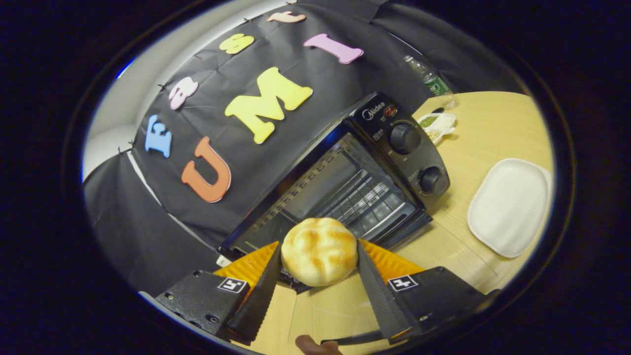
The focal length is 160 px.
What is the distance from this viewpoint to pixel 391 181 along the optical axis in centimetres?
18.7

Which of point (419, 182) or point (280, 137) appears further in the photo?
point (280, 137)

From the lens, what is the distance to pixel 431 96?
0.570m

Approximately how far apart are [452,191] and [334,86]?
63.9cm

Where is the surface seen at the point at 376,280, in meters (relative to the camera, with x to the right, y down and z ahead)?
(0.036, 0.068, 0.072)

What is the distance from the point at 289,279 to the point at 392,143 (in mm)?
316

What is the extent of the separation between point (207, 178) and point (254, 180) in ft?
0.877

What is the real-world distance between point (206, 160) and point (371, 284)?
0.828 meters

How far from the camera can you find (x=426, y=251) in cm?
15.6

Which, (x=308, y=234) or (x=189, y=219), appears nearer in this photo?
(x=308, y=234)

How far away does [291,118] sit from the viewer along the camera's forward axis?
61.2 cm

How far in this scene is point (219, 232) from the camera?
72.7cm

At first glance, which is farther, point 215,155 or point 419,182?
point 215,155

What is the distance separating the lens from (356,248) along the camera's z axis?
4.97 inches

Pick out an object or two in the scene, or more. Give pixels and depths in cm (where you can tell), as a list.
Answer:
- bun [319, 251]: 11.5 cm
- pale wooden counter [493, 127]
- electric oven [345, 178]
- white plate [510, 207]

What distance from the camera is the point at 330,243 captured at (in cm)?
11.9

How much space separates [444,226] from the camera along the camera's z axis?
16.0 centimetres

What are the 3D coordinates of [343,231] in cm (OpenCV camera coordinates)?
(2.4, 5.1, 13.3)
